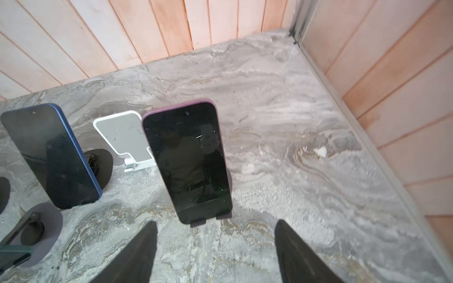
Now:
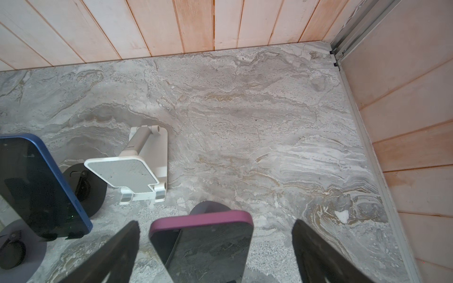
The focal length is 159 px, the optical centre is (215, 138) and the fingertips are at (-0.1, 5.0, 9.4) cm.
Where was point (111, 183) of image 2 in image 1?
[115, 149]
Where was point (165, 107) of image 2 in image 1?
[157, 96]
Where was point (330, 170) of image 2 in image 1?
[303, 118]
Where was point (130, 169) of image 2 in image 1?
[129, 127]
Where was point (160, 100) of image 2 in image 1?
[153, 92]
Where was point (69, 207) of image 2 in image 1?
[82, 170]
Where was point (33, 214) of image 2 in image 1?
[53, 180]
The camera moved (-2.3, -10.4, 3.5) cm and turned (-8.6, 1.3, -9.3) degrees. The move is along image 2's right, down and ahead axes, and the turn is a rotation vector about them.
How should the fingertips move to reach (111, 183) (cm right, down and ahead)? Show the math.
Match in image 1: (115, 149)
Lens distortion: small
With the camera's turn undone = (115, 149) rotated by (8.6, -1.3, 9.3) degrees = (110, 108)
Shift in y = 108 - 183 = -75 px
Pixels from centre = 108 - 138 = -30 px
Depth = (focal length * move down - pixels from centre * move ahead) / shift = (159 * (-10.4) - (-30) * 3.5) / (-75) = (-1653.6 - (-105)) / (-75) = -1548.6 / (-75) = 20.6 cm
Right of the camera ≈ -13.6 cm
Down from the camera ≈ 5.5 cm
From the fingertips = (right, down, depth) - fingertips = (-13.6, 5.5, 20.6) - (-0.1, 5.0, 9.4) = (-13.5, 0.5, 11.2) cm
Would closing now pinch that exact spot? no
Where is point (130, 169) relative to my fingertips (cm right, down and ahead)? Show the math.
Match in image 1: (129, 127)
Lens distortion: small
With the camera's turn undone = (129, 127) rotated by (8.6, -1.3, 9.3) degrees = (127, 88)
Shift in y = 88 - 169 = -81 px
Pixels from centre = 88 - 138 = -50 px
Depth = (focal length * move down - pixels from centre * move ahead) / shift = (159 * (-10.4) - (-50) * 3.5) / (-81) = (-1653.6 - (-175)) / (-81) = -1478.6 / (-81) = 18.3 cm
Right of the camera ≈ -9.8 cm
Down from the camera ≈ 3.4 cm
From the fingertips = (right, down, depth) - fingertips = (-9.8, 3.4, 18.3) - (-0.1, 5.0, 9.4) = (-9.7, -1.6, 8.9) cm
Would closing now pinch that exact spot? no
